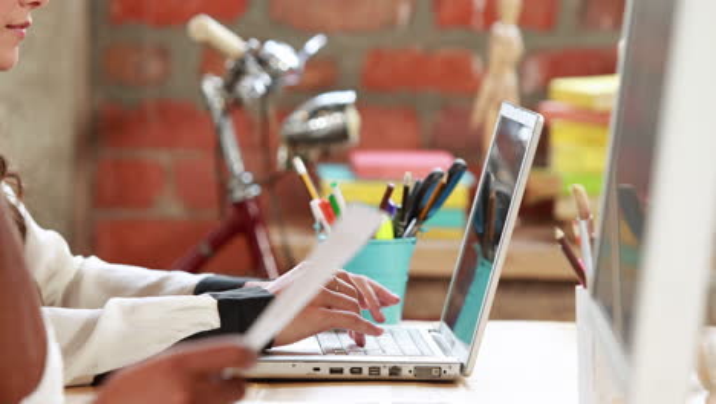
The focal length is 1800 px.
Query: So how far away from us is the pen at [583, 224] in this picture?
Result: Depth: 202 centimeters.
Query: Give your best guess for how wide the pen at [583, 224] is.
Result: I'd say 1 centimeter.
Query: How far is the laptop keyboard at [377, 343] located from the pen at [583, 224]?
Result: roughly 30 centimeters
